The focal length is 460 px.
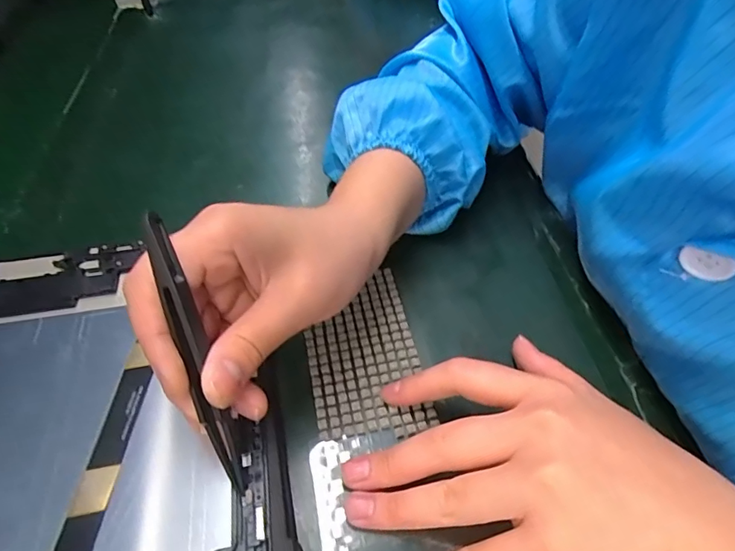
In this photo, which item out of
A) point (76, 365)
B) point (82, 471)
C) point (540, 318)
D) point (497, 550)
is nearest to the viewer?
point (497, 550)

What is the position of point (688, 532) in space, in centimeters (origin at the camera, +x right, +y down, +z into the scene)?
(10.1, 8.1, 14.5)

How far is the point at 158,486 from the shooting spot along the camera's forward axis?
0.614 feet

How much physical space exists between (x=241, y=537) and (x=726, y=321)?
20.5 centimetres

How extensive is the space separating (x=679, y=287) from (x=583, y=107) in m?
0.121

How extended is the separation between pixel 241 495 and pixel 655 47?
0.272 meters

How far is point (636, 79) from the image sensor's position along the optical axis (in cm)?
23.8

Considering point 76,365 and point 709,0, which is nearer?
point 709,0

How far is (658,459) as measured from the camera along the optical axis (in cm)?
16.5

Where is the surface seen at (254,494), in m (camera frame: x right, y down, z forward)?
(-0.045, 0.087, 0.184)

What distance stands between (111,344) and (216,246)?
0.329ft

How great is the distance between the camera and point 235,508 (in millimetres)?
178

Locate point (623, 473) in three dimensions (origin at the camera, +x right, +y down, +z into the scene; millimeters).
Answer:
(88, 68, 159)

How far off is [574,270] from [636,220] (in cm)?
8.0

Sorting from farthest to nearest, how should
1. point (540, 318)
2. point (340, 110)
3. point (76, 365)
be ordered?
point (340, 110), point (540, 318), point (76, 365)

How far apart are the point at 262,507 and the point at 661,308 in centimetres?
19.1

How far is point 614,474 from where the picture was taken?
15.9cm

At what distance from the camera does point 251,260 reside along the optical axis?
0.186 metres

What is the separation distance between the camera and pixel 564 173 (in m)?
0.309

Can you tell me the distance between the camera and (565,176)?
1.017ft

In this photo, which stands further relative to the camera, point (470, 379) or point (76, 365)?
point (76, 365)

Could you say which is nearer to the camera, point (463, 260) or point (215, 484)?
point (215, 484)

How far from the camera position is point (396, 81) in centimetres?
28.5
